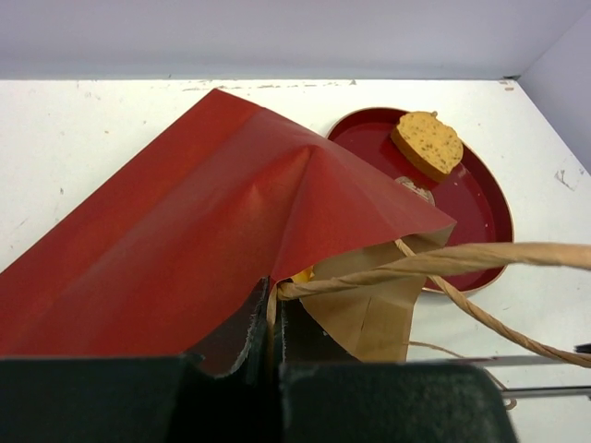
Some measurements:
Prompt: Is the spot at column 526, row 372 nearer than 200 millimetres to the camera or not? Answer yes or no.
Response: no

Prompt: Checking: how far is the spot at column 526, row 372 from the spot at column 86, row 246 (millimetres)?
Response: 503

Prompt: The spot at column 479, row 404 from the spot at column 95, row 171, distance (millimetres)?
Response: 437

Prompt: What distance is the spot at column 467, row 356 from the camera at (millimetres)?
Response: 420

Prompt: Quick one: depth of the spot at column 266, row 296 (millimetres)?
Response: 118

